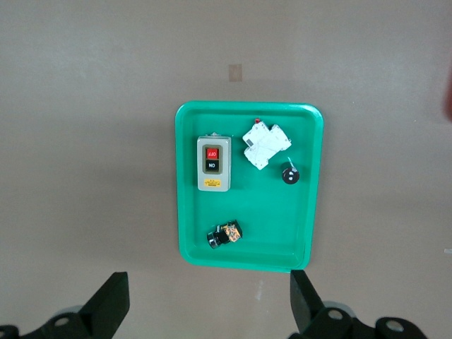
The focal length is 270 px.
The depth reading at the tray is 547 millimeters.
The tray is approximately 261 millimeters in width.
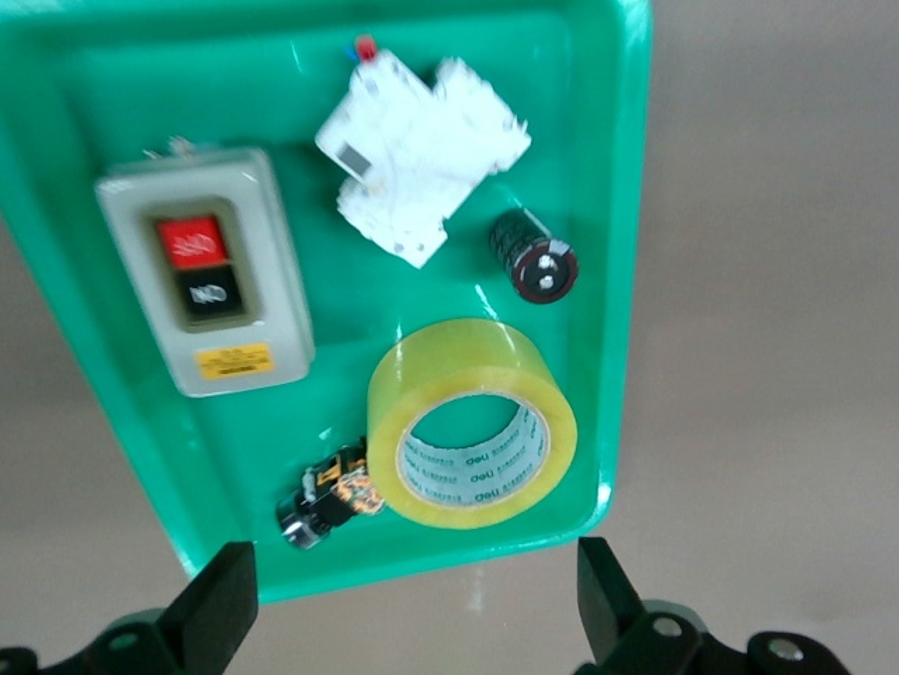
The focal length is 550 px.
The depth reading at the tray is 215 millimeters.
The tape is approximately 106 millimeters in width.
